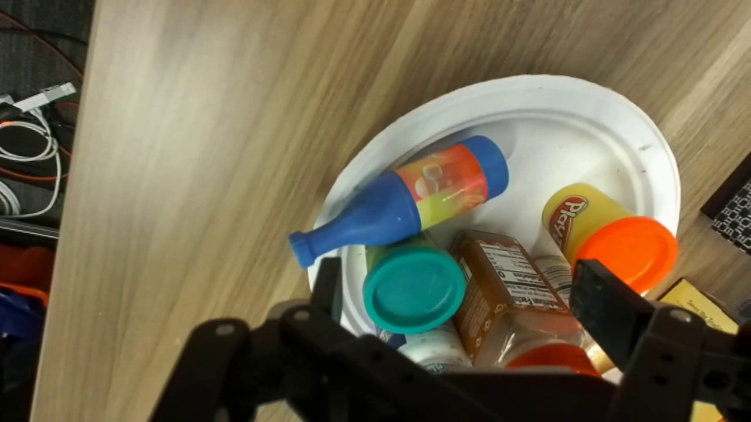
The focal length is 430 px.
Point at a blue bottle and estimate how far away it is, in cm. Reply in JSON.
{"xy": [444, 183], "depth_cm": 20.2}
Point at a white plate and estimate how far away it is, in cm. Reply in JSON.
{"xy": [575, 135], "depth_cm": 22.9}
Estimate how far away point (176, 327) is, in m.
0.27
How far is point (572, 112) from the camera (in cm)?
20.9
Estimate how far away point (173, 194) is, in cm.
22.8
